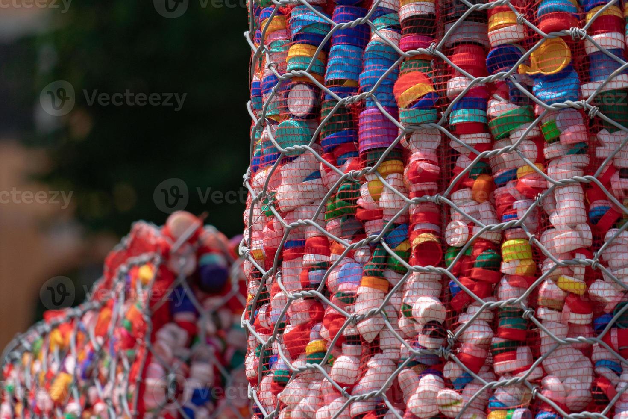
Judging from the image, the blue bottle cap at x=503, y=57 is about 3.1 centimeters long.
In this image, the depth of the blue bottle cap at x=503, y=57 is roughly 90.3 centimeters.
